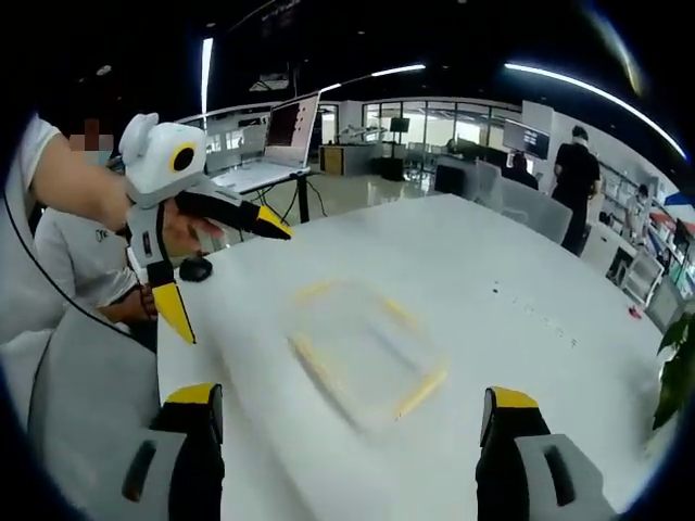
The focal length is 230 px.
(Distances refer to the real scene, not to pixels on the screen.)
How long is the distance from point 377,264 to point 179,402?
1.381 ft

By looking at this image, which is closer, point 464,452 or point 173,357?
point 464,452

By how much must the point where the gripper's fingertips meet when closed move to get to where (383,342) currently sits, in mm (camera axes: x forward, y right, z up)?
(176, 36, -35)

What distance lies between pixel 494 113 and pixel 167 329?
16.791 ft

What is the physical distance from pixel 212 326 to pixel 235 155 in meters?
5.384

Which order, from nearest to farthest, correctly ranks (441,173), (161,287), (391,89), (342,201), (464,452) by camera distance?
(161,287), (464,452), (342,201), (441,173), (391,89)

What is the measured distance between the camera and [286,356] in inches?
11.10

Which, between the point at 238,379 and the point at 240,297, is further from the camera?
the point at 240,297

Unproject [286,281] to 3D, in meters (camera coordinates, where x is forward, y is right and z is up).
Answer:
(0.413, -0.116, -0.009)

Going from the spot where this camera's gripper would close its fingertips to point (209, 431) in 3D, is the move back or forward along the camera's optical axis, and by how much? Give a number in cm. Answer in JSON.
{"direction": "back", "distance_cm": 6.9}

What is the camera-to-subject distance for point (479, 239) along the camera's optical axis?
57.2cm

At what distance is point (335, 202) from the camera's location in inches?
113.16

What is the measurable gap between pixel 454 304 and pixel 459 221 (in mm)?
424

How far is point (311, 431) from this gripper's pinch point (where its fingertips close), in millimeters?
141

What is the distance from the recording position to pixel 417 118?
13.224ft

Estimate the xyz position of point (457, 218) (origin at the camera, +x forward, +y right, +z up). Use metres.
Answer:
(0.697, 0.368, 0.197)

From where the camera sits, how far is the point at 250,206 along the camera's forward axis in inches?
8.75

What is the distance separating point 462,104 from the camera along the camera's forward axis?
3214 mm

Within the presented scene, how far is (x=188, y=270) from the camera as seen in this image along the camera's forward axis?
0.411 metres

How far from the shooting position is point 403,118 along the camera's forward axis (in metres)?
3.325

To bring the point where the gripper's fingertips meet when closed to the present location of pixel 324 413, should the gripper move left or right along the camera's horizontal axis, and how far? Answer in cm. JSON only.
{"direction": "left", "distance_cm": 3.9}

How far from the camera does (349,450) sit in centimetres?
18.4

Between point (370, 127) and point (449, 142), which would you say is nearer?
point (449, 142)

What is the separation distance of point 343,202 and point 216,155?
3586mm

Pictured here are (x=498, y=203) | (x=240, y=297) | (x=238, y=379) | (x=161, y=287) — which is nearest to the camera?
(x=161, y=287)

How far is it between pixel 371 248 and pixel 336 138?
497.1 centimetres

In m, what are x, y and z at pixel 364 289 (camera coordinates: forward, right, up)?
(0.397, 0.026, -0.022)
